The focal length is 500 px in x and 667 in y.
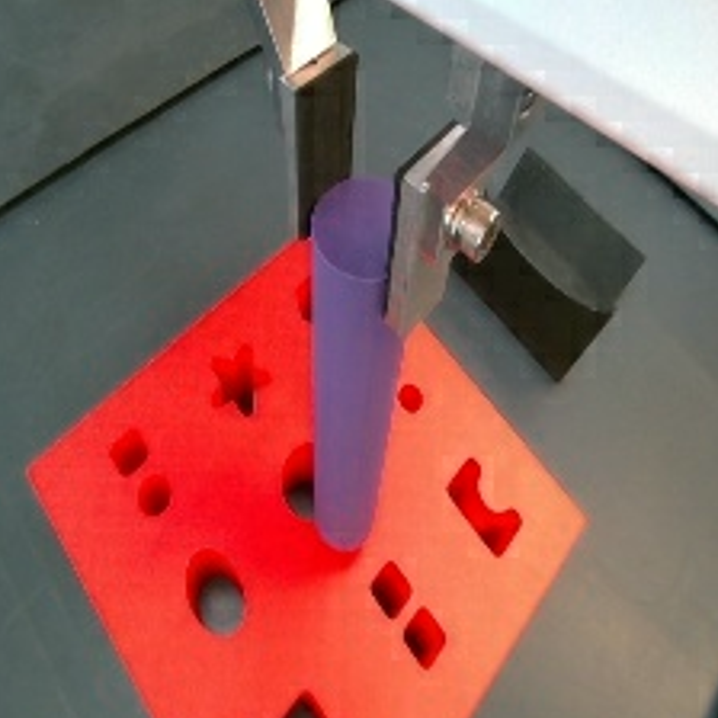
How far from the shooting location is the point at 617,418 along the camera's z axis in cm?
38.8

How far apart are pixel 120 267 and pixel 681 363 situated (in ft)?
1.47

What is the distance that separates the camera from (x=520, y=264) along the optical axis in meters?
0.37

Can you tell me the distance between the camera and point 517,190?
1.461 ft

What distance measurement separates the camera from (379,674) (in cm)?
25.1

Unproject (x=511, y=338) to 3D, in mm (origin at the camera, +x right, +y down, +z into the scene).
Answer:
(119, -12, 402)

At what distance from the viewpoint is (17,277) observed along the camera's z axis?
1.165 feet

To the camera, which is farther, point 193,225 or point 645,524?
point 193,225

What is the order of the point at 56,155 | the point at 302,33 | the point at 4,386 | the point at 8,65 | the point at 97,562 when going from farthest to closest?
the point at 56,155 → the point at 8,65 → the point at 4,386 → the point at 97,562 → the point at 302,33

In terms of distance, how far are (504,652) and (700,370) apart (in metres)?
0.27

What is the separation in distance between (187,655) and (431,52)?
1.567 feet

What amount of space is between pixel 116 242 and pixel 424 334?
9.58 inches

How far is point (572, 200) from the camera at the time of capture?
1.396ft

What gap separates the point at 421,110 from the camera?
489 millimetres

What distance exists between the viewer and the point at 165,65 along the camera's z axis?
0.43 m

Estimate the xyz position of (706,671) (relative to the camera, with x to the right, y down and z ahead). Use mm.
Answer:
(217, 147, 326)

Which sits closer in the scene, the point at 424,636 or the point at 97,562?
the point at 97,562

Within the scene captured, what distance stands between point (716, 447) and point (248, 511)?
35.2 centimetres

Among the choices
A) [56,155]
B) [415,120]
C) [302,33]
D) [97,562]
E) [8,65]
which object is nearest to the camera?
[302,33]

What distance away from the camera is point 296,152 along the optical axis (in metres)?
0.14

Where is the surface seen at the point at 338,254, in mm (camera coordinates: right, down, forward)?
(-6, -23, 148)

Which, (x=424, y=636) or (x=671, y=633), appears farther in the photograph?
(x=671, y=633)

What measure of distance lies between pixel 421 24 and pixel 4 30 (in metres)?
0.39
